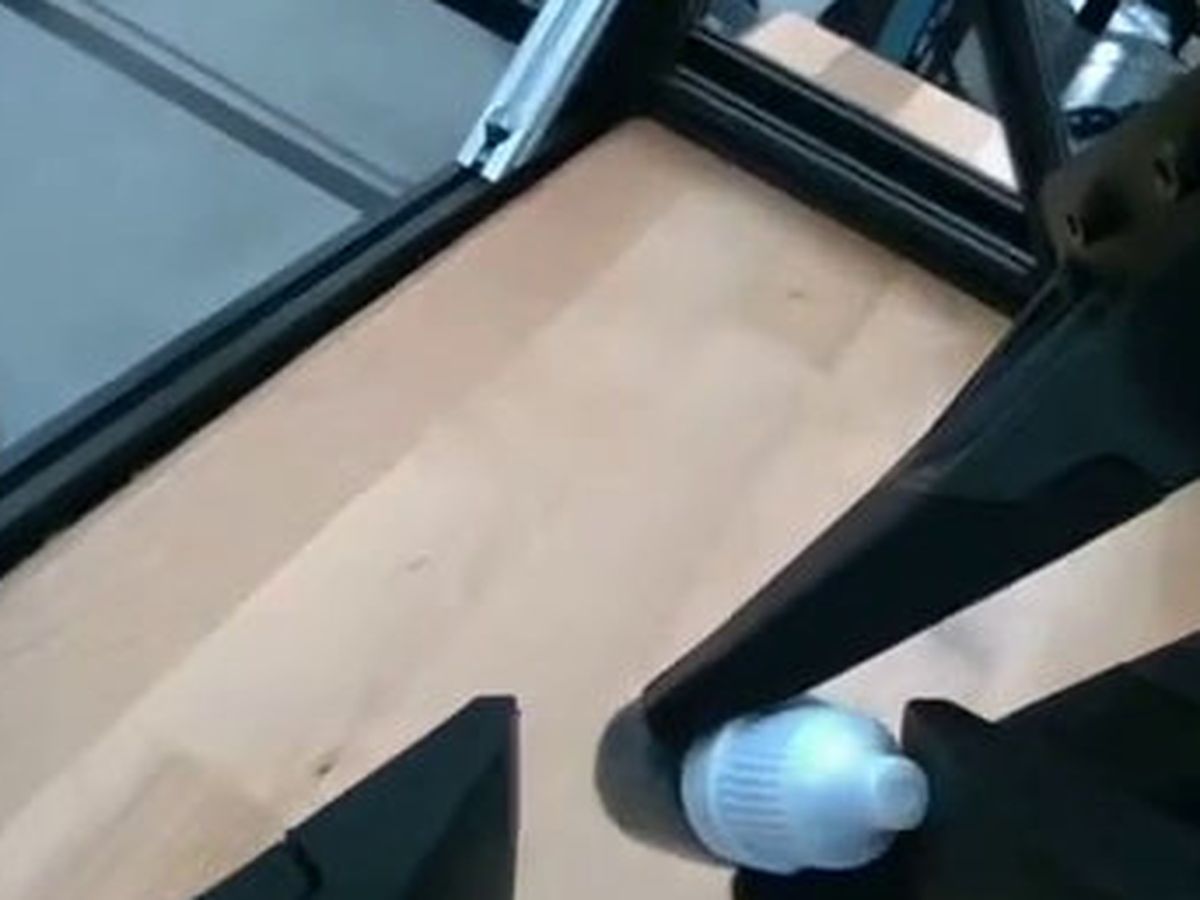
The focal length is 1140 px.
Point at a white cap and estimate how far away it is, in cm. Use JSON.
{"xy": [802, 786], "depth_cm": 10.5}
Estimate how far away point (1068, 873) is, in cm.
7.3
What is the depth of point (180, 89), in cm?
185.7
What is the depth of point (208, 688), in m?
0.271
